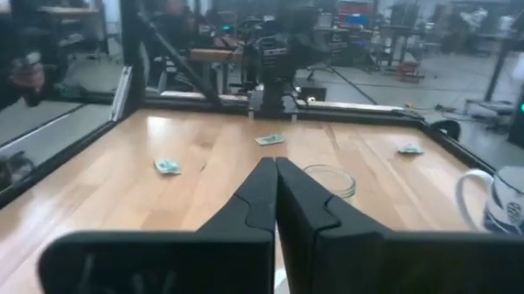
- So is the mug @ column 510, row 212 left of the fingers, or right of them? Format: JSON
- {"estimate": "right"}
- In gripper-forward terms, how far away is the mug @ column 510, row 212 from the tips, in centimetres? Format: JSON
- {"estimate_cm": 13.7}
- Determine the vertical component, in the gripper camera image, of the mug @ column 510, row 212's offset from the gripper's pointing line. Use centimetres. Format: JSON Use signs: + is down.
- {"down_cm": 11.6}
